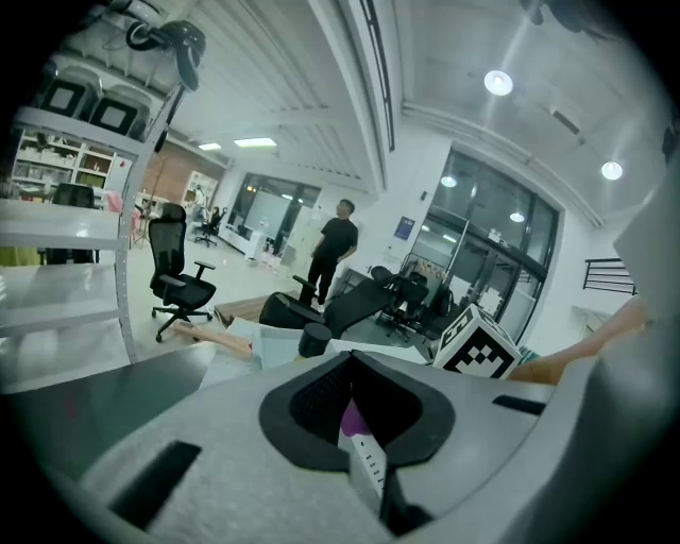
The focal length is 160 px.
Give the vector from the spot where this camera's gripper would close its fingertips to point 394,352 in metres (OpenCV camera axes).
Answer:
(0.179, 0.255, 0.467)

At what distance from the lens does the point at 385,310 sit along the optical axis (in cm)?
314.5

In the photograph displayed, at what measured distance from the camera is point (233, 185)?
13.098 feet

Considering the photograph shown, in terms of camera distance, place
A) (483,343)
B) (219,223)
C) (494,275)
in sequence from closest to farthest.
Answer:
(483,343), (494,275), (219,223)

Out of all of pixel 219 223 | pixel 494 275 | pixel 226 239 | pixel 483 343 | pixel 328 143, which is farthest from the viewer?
pixel 226 239

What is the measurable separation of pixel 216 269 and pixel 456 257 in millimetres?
4751

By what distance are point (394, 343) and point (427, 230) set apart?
2.352 meters

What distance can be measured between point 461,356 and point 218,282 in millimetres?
3003

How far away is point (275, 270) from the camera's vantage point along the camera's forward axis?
367.3 cm

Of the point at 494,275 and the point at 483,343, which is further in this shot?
the point at 494,275

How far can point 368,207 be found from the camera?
10.576ft

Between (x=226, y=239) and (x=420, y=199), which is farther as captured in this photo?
(x=226, y=239)

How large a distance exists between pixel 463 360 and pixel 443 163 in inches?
164.99

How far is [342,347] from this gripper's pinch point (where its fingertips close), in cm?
41.8

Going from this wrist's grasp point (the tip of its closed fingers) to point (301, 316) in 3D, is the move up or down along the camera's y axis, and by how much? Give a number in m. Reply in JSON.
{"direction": "down", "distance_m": 0.175}

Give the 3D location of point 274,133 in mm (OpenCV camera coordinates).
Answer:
(-1324, -2582, 2261)

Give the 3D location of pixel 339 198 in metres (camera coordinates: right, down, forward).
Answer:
(-0.158, -1.667, 3.371)

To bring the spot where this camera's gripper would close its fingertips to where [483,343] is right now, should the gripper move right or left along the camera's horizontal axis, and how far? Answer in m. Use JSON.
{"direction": "right", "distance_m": 0.115}

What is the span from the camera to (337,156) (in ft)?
8.601

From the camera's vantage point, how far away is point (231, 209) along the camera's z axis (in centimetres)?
422.3

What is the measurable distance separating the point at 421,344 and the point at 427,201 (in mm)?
2826

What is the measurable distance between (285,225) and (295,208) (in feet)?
1.737

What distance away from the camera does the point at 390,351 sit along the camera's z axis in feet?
1.877

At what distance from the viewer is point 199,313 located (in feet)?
4.501

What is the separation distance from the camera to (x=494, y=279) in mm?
2765

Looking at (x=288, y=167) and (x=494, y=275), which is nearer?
(x=494, y=275)

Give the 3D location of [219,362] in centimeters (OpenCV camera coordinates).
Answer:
(-25.1, 17.7, 24.4)
